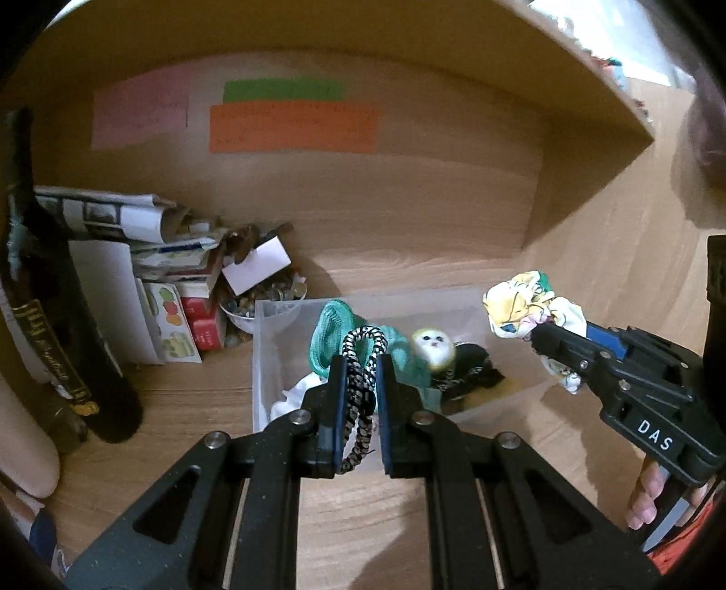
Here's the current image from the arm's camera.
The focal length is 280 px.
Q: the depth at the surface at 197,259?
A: Roughly 0.22 metres
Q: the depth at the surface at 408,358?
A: Roughly 0.19 metres
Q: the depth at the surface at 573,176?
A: Roughly 0.33 metres
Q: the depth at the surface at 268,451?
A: Roughly 0.06 metres
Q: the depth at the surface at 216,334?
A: Roughly 0.27 metres
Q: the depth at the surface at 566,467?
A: Roughly 0.19 metres
